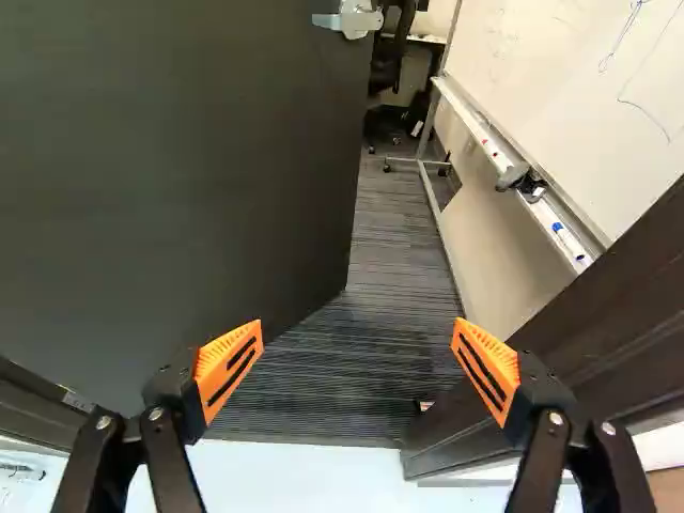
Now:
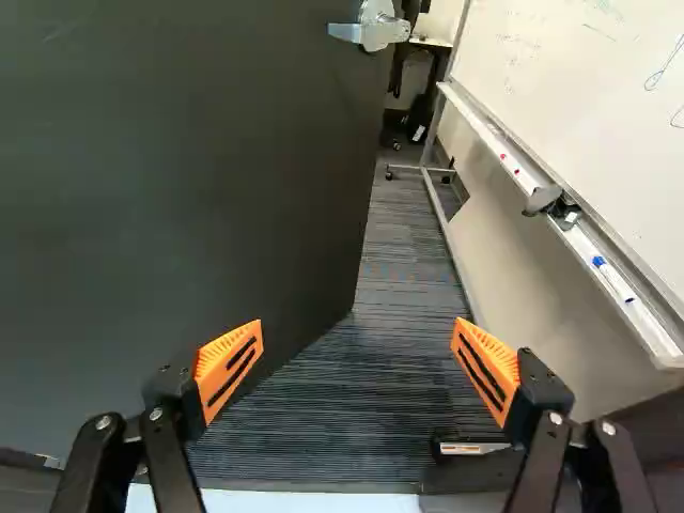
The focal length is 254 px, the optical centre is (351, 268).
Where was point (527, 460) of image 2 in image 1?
on the gripper
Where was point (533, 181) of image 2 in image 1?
[507, 160]
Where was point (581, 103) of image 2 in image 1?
[549, 88]
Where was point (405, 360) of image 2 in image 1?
[394, 334]
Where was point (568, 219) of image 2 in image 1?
[535, 193]
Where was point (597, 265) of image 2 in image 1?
[555, 230]
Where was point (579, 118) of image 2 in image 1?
[547, 102]
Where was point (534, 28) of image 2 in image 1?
[513, 22]
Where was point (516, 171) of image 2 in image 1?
[494, 154]
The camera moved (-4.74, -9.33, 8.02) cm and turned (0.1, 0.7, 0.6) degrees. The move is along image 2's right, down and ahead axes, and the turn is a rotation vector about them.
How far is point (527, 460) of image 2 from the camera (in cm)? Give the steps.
Same point in image 1: it moves with the camera, so can't triangulate
Depth by eye ~ 8.8 cm
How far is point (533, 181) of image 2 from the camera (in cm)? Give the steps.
Same point in image 1: (507, 160)
Lens distortion: small
Without the rotation = (507, 160) rotated by (-0.1, -0.7, -0.6) degrees = (502, 160)
Shift in x = 502 - 533 = -31 px
Pixels from centre = 502 - 351 = 151 px
Depth = (focal length * move right - pixels from centre * move ahead) / shift = (254 * (-4.74) - 151 * 8.02) / (-31) = (-1203.96 - 1211.02) / (-31) = -2414.98 / (-31) = 77.9 cm
